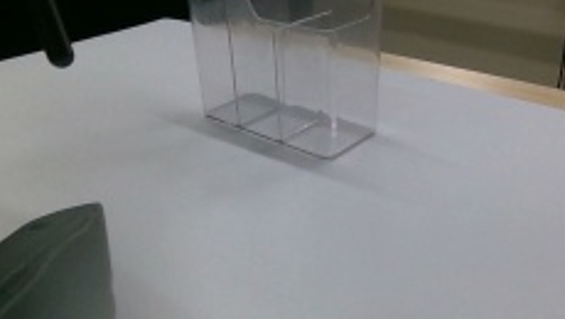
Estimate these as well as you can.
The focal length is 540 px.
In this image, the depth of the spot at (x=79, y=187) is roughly 33.3 cm.
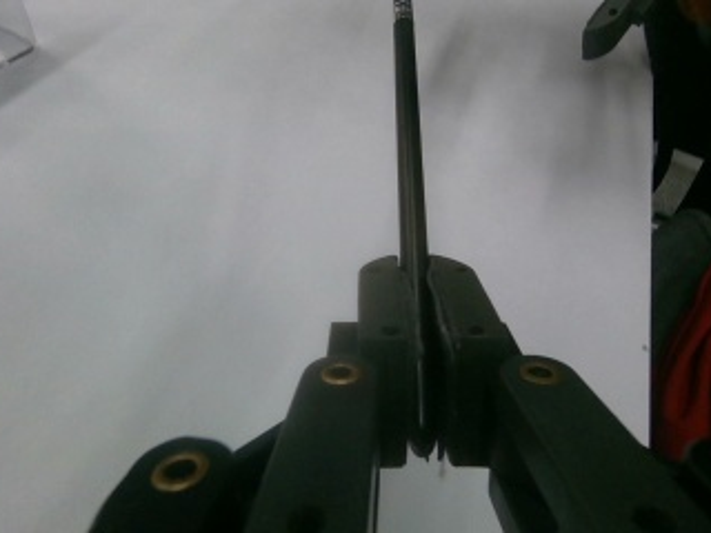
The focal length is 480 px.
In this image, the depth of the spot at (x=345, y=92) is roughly 26.6 cm.
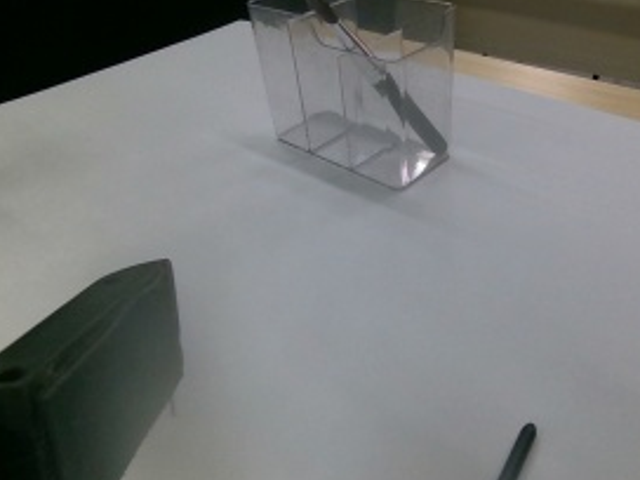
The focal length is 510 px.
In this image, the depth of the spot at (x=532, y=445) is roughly 18.4 cm.
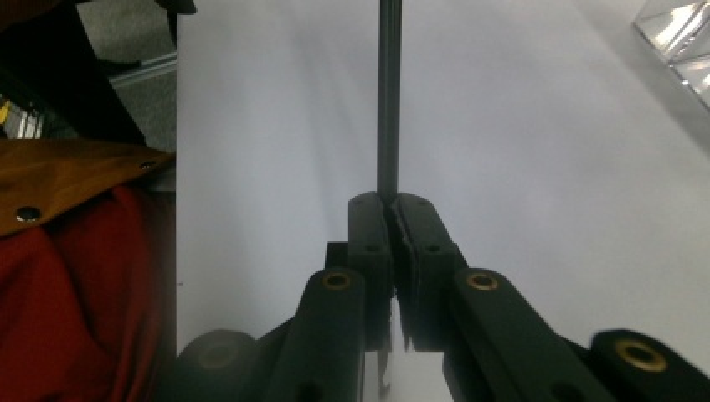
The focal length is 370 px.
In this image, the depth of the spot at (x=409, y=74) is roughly 24.7 cm.
